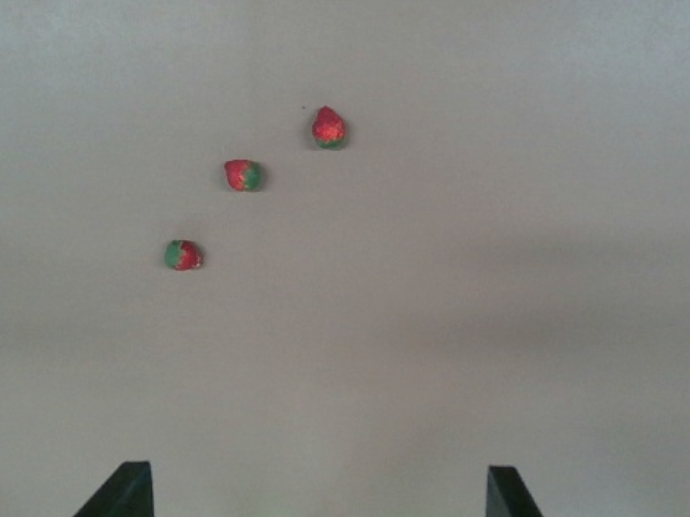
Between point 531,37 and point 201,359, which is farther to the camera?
point 201,359

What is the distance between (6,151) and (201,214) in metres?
0.20

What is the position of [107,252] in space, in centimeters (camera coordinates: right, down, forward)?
(-24.9, -0.6, 60.1)

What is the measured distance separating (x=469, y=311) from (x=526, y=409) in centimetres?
14.6

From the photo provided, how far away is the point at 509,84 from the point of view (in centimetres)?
56.2

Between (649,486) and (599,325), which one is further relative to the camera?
(649,486)

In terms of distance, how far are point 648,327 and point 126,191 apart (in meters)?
0.59

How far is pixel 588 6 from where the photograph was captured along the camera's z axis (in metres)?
0.54

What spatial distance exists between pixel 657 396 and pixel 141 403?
23.82 inches

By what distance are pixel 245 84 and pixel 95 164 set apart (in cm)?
17.2

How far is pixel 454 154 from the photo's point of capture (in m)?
0.58

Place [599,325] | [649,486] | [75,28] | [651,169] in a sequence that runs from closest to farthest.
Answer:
[75,28] < [651,169] < [599,325] < [649,486]

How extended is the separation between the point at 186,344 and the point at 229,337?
0.157 ft

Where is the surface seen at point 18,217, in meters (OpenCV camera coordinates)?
(-0.335, -0.042, 0.589)

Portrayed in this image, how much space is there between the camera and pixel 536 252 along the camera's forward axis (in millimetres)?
609

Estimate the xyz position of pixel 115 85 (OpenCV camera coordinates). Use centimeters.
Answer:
(-22.2, -16.7, 55.7)

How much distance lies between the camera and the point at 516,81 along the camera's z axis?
1.842 feet

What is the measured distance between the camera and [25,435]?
65.7cm

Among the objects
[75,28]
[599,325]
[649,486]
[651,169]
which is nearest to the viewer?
[75,28]

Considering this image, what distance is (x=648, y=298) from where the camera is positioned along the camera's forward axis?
0.62 m

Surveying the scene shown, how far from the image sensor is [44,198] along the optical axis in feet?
1.92

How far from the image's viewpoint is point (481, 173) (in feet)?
1.92
